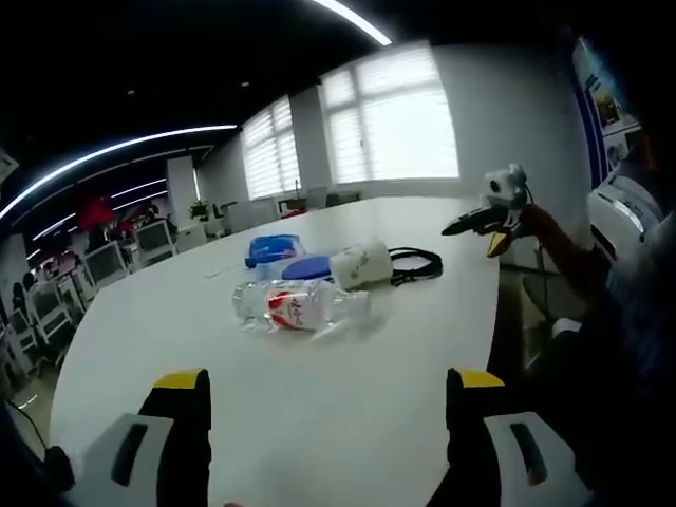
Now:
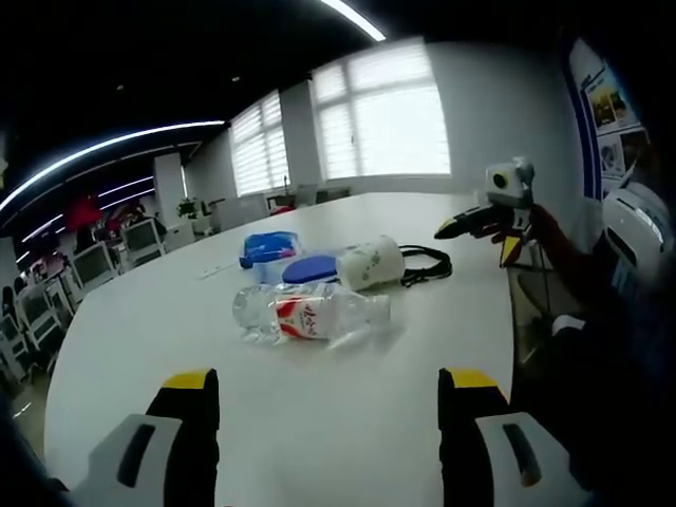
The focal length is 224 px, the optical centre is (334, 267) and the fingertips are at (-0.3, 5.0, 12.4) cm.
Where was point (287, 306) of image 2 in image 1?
[276, 298]
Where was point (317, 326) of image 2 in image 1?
[303, 317]
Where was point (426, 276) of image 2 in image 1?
[415, 276]
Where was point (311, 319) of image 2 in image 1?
[297, 310]
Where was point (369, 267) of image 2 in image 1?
[358, 267]
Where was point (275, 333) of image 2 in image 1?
[268, 323]
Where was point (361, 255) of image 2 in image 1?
[351, 255]
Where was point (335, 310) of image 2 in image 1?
[320, 303]
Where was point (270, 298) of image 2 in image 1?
[264, 292]
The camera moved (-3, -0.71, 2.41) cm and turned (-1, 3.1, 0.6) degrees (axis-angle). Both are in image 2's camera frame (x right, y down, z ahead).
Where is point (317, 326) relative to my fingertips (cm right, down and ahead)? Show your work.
Same point in image 1: (303, 317)
Lens distortion: small
With the camera's turn undone = (303, 317) rotated by (1, -3.1, -0.6) degrees = (291, 314)
Disparity in x = 291 - 317 = -26 px
Pixels from centre = 291 - 334 = -43 px
Depth = (focal length * move right - pixels from centre * move ahead) / disparity = (224 * (-3) - (-43) * 2.41) / (-26) = (-672 - (-103.63)) / (-26) = -568.37 / (-26) = 21.9 cm
Right of the camera ≈ -1.7 cm
Down from the camera ≈ 5.9 cm
From the fingertips = (right, down, depth) - fingertips = (-1.7, 5.9, 21.9) - (-0.3, 5.0, 12.4) = (-1.4, 0.9, 9.5) cm
Is that point where the fingertips would close? no
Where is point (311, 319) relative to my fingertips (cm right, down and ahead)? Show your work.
Same point in image 1: (297, 310)
Lens distortion: small
With the camera's turn undone = (297, 310) rotated by (1, -3.1, -0.6) degrees = (285, 307)
Disparity in x = 285 - 311 = -26 px
Pixels from centre = 285 - 334 = -49 px
Depth = (focal length * move right - pixels from centre * move ahead) / disparity = (224 * (-3) - (-49) * 2.41) / (-26) = (-672 - (-118.09)) / (-26) = -553.91 / (-26) = 21.3 cm
Right of the camera = (x - centre x) * depth / focal length = (311 - 334) * 21.3 / 224 = -2.2 cm
Down from the camera = (y - centre y) * depth / focal length = (319 - 267) * 21.3 / 224 = 4.9 cm
From the fingertips = (right, down, depth) - fingertips = (-2.2, 4.9, 21.3) - (-0.3, 5.0, 12.4) = (-1.9, -0.1, 8.9) cm
Is that point where the fingertips would close? no
